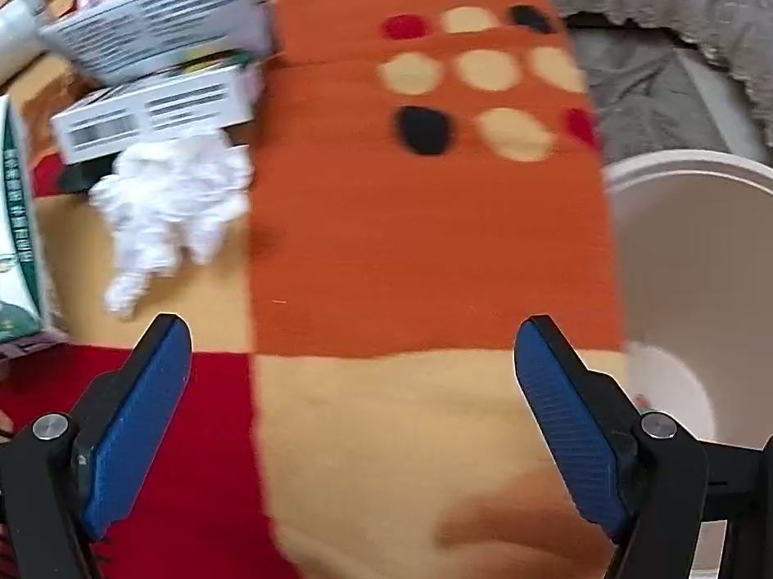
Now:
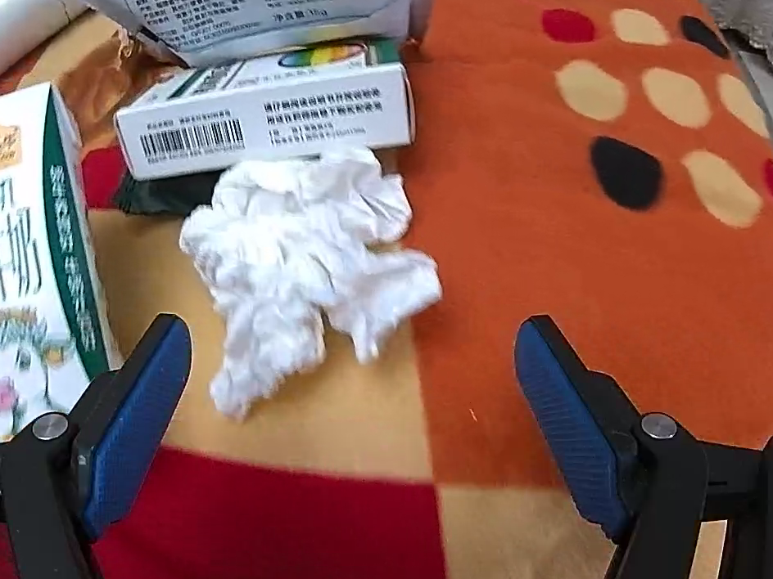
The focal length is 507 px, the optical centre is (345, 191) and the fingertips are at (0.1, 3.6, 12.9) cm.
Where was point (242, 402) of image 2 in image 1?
[127, 303]
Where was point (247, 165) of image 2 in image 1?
[138, 145]
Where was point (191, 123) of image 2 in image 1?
[101, 120]
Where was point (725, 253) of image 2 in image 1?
[508, 181]
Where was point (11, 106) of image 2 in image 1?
out of view
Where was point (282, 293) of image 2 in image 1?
[148, 218]
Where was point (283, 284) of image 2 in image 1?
[149, 213]
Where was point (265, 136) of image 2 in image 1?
[150, 124]
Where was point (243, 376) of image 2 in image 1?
[127, 282]
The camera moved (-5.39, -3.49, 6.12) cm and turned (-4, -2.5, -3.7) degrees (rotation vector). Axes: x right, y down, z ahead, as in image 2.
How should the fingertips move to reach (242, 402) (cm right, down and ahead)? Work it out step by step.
Same point in image 1: (127, 303)
Lens distortion: large, but it mostly cancels out here
Corrected for the turn = (127, 303) rotated by (4, 2.5, 3.7) degrees = (150, 252)
Disparity in y = 252 - 402 = -150 px
Pixels from centre = 252 - 191 = 61 px
Depth = (focal length · move down - pixels from centre · move ahead) / disparity = (507 · (-3.49) - 61 · 6.12) / (-150) = (-1769.43 - 373.32) / (-150) = -2142.75 / (-150) = 14.3 cm
Right of the camera ≈ -3.1 cm
Down from the camera ≈ 6.5 cm
Offset = (right, down, depth) - fingertips = (-3.1, 6.5, 14.3) - (0.1, 3.6, 12.9) = (-3.2, 2.9, 1.4) cm
Between the fingers? no
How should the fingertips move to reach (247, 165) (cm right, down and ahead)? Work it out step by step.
Same point in image 1: (138, 145)
Lens distortion: too large to triangulate
Depth ≈ 16.5 cm
Right of the camera = (x - centre x) · depth / focal length = (247 - 345) · 16.5 / 507 = -3.2 cm
Down from the camera = (y - centre y) · depth / focal length = (165 - 191) · 16.5 / 507 = -0.8 cm
Offset = (right, down, depth) - fingertips = (-3.2, -0.8, 16.5) - (0.1, 3.6, 12.9) = (-3.3, -4.4, 3.6) cm
Between the fingers? no
